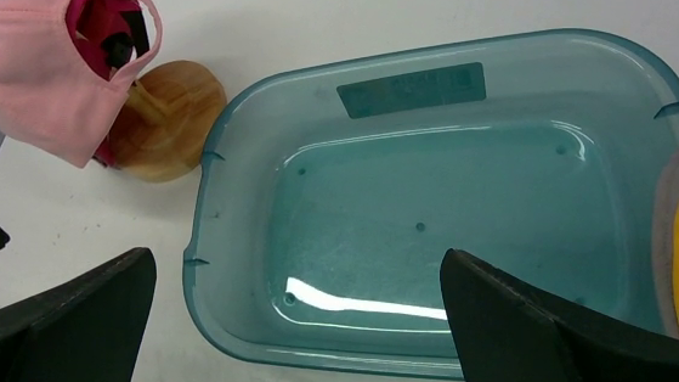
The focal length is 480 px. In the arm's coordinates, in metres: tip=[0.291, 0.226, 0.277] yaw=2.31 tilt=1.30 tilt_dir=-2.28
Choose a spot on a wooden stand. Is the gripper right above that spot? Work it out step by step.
Wooden stand: at (164, 121)
Where the gripper would land: (427, 339)
Offset right in the picture ~ -0.268 m
Offset up in the picture ~ 0.248 m
Picture right, in the arm's axes = (cos(yaw), sin(yaw)) = (cos(2.31), sin(2.31)) = (-0.674, 0.739)
Picture up, in the arm's axes = (-sin(yaw), cos(yaw)) = (-0.739, -0.674)
Move = offset right * picture right + offset up * picture up = -0.268 * (-0.674, 0.739) + 0.248 * (-0.739, -0.674) = (-0.003, -0.365) m
New position = tip + move = (0.291, 0.226) + (-0.003, -0.365) = (0.288, -0.139) m
Length of the move = sqrt((-0.003)**2 + (-0.365)**2) = 0.365 m
Lined up (within 0.02 m)? 0.365 >= 0.02, so no
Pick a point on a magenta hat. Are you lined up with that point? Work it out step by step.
Magenta hat: at (96, 21)
Where the gripper would land: (427, 339)
Offset right in the picture ~ -0.227 m
Offset up in the picture ~ 0.254 m
Picture right, in the arm's axes = (cos(yaw), sin(yaw)) = (cos(2.31), sin(2.31)) = (-0.674, 0.739)
Picture up, in the arm's axes = (-sin(yaw), cos(yaw)) = (-0.739, -0.674)
Move = offset right * picture right + offset up * picture up = -0.227 * (-0.674, 0.739) + 0.254 * (-0.739, -0.674) = (-0.035, -0.339) m
New position = tip + move = (0.291, 0.226) + (-0.035, -0.339) = (0.256, -0.113) m
Length of the move = sqrt((-0.035)**2 + (-0.339)**2) = 0.341 m
Lined up (within 0.02 m)? 0.341 >= 0.02, so no
